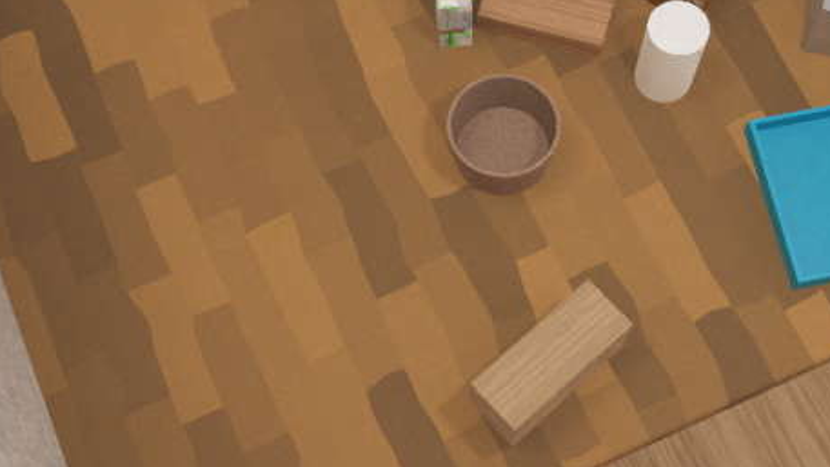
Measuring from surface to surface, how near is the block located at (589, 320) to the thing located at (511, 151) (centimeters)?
9.1 cm
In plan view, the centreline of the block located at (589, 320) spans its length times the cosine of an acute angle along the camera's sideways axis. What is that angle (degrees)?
41°
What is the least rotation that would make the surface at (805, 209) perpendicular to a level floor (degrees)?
90°
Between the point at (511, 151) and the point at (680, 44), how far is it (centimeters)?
14.4 cm
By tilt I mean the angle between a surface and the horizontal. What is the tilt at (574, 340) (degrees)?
0°
